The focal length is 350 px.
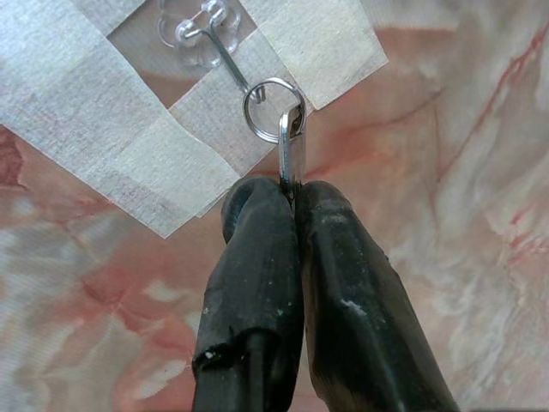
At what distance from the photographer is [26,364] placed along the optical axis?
0.130 metres

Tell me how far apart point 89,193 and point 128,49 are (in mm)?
48

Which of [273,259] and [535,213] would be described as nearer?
[273,259]

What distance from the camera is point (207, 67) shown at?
0.114 meters

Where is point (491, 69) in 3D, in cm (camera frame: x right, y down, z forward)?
(10.7, -6.2, 16.8)

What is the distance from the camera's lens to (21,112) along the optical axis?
0.099 meters

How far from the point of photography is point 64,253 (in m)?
0.121

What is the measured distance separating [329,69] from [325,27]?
1.5 centimetres

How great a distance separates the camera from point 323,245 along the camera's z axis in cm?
6.6

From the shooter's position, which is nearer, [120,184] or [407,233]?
[120,184]

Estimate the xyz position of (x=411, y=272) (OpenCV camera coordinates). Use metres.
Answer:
(0.083, 0.044, 0.204)

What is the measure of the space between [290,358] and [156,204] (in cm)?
8.4

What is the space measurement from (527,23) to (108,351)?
241mm

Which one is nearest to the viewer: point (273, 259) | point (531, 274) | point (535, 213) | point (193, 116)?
point (273, 259)

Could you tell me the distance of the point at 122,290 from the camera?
0.135 meters

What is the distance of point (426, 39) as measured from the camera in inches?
5.72

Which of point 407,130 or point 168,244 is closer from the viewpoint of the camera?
point 168,244

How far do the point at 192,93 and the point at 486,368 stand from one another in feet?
1.146

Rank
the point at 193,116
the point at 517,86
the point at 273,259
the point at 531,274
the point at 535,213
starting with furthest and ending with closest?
the point at 531,274 → the point at 535,213 → the point at 517,86 → the point at 193,116 → the point at 273,259

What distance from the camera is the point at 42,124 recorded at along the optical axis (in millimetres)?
102

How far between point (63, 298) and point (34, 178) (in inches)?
1.86

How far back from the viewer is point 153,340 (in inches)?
5.91

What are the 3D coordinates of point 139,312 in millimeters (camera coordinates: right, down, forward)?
(-54, 47, 143)
